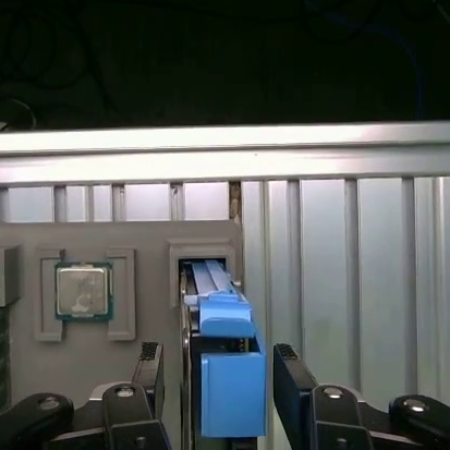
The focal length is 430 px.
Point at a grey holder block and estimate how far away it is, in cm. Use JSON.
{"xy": [147, 244], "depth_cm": 28.6}
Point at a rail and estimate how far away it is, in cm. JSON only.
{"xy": [190, 150], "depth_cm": 29.5}
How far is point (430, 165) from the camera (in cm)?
29.5
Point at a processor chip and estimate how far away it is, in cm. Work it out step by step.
Pixel: (82, 290)
Endpoints: (56, 291), (111, 291)
Size in the image = 111 − 56 = 55 px
Physical size ≈ 3.6 cm
Distance from the camera = focal length × physical size / size in the image = 430 × 3.6 / 55 = 28.1 cm
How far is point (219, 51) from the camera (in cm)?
111.5
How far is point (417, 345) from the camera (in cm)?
29.6
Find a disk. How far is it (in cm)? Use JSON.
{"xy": [229, 369], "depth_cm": 13.6}
